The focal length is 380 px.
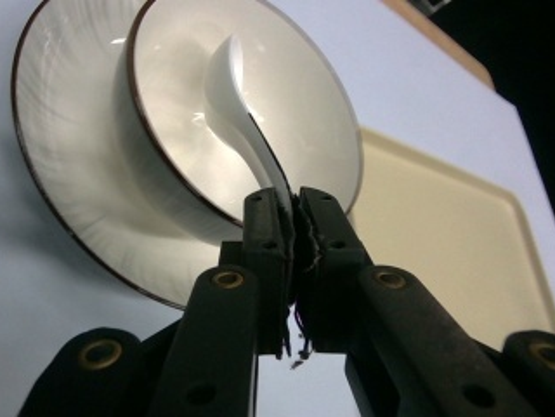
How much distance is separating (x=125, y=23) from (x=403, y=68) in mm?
345

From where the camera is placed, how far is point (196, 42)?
0.509 feet

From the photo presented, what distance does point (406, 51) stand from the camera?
18.28 inches

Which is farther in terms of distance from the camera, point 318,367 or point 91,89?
point 318,367

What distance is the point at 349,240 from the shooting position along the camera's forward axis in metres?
0.084

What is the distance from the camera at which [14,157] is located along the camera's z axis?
143 millimetres

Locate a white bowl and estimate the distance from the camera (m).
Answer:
(300, 112), 0.188 m

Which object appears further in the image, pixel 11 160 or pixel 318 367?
pixel 318 367

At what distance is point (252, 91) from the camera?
18.1cm

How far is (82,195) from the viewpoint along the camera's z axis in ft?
0.488

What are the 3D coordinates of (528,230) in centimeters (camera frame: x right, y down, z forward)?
(32.9, 2.9, 51.8)

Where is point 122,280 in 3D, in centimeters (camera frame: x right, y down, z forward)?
(-5.6, 2.6, 13.1)

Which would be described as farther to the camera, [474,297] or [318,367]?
[474,297]

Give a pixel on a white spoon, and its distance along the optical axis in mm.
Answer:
[240, 122], 120 mm

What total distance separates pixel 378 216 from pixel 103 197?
8.45 inches

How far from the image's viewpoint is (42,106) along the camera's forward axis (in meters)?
0.140

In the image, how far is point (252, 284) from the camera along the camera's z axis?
0.069m

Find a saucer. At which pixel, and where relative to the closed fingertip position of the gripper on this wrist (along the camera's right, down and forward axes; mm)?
(58, 174), offset (-88, -20, 27)

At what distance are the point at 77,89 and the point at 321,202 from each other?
0.416 ft

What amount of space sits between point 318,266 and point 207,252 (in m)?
0.109
